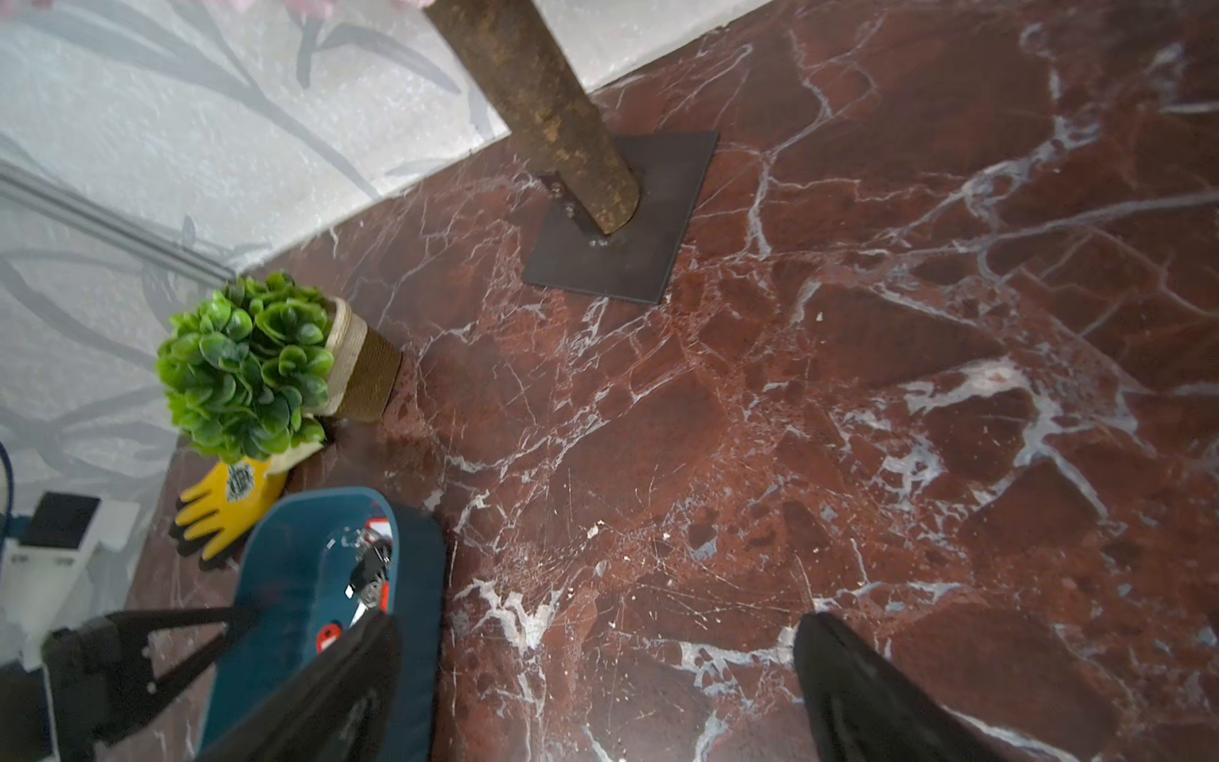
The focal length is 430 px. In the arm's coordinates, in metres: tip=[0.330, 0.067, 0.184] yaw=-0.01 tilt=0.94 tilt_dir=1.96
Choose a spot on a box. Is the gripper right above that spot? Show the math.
Box: at (289, 568)
Going straight down, the gripper lands at: (746, 590)
Offset right in the picture ≈ -0.370 m
Offset up in the picture ≈ 0.006 m
Picture right, in the arm's axes = (cos(yaw), sin(yaw)) = (cos(-0.01), sin(-0.01)) = (1.000, -0.010)
Picture up, in the arm's axes = (-sin(yaw), cos(yaw)) = (0.010, 1.000)
Move = offset right × picture right + offset up × picture up = -0.370 × (1.000, -0.010) + 0.006 × (0.010, 1.000) = (-0.370, 0.010) m
Target = tip + move = (0.330, 0.067) + (-0.370, 0.010) = (-0.040, 0.077) m
Distance to move = √((-0.370)² + 0.010²) = 0.370 m
Lined up (within 0.02 m)? 0.370 ≥ 0.02, so no
